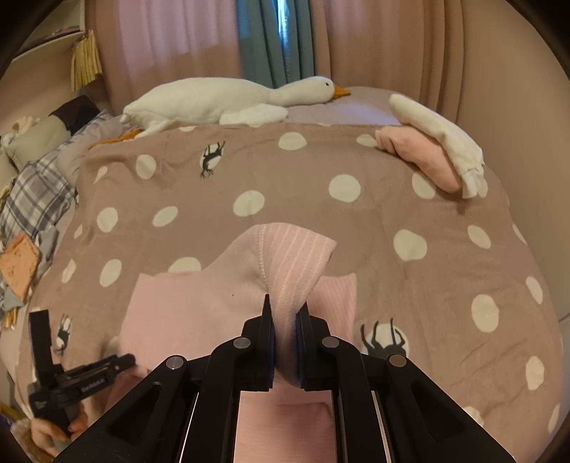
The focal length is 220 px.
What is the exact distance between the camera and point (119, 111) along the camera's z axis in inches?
40.56

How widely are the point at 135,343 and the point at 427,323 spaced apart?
42.9 centimetres

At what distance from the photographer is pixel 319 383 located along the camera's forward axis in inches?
2.56

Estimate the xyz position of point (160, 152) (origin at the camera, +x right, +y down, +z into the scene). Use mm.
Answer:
(-339, -251, 493)

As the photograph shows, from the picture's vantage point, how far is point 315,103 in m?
0.754

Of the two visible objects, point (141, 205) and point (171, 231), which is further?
point (141, 205)

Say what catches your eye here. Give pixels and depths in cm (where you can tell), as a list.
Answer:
- white folded cloth (446, 131): 31.8 cm
- white goose plush (228, 100): 56.9 cm
- orange cloth (18, 264)

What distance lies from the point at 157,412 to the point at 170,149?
618 mm

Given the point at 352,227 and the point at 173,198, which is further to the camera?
the point at 173,198

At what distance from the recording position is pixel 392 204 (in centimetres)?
40.2

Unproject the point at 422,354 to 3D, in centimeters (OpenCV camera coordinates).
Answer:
(18.2, 14.4, 22.3)

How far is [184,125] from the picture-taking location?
0.541 metres

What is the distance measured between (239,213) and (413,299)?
1.151 ft

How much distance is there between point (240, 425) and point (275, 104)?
87.4 centimetres

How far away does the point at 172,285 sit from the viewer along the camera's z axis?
0.324 metres

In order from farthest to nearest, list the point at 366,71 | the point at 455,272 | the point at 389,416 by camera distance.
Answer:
the point at 366,71 → the point at 455,272 → the point at 389,416

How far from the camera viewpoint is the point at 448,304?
0.261 meters

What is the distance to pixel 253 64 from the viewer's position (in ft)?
2.852
